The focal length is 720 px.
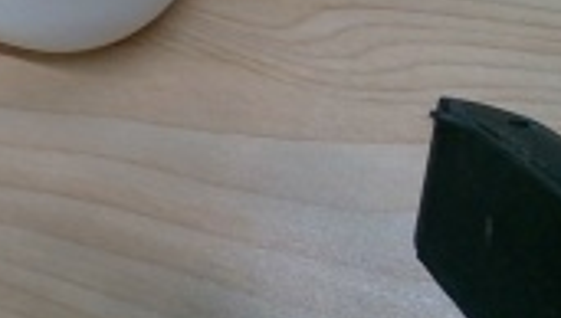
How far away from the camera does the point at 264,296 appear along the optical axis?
14.2cm

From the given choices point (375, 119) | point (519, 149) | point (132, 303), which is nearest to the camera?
point (519, 149)

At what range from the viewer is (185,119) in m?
0.16

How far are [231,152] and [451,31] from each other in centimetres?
6.0

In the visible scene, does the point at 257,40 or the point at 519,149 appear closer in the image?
the point at 519,149

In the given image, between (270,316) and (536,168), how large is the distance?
0.222 feet

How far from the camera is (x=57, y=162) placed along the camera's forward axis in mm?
155

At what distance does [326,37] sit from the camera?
0.576 ft

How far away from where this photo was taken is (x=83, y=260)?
5.64 inches

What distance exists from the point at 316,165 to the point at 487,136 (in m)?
0.07

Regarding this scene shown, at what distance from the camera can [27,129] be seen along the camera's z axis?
0.523 feet

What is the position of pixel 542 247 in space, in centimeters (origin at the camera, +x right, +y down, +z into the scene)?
(2.7, 0.9, 8.5)

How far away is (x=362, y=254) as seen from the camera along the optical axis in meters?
0.15

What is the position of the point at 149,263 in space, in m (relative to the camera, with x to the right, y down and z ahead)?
(-0.027, 0.021, 0.144)

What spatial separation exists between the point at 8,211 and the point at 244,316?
55 mm

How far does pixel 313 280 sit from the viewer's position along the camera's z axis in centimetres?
14.4

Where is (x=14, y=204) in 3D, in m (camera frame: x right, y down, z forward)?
(-0.058, 0.010, 0.149)

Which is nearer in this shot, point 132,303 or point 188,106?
point 132,303

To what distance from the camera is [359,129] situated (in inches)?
6.39

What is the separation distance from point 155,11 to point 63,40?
0.074ft

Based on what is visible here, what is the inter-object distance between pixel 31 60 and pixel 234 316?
82mm

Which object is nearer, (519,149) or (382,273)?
(519,149)

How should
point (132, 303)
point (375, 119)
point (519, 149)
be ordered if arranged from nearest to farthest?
point (519, 149) < point (132, 303) < point (375, 119)
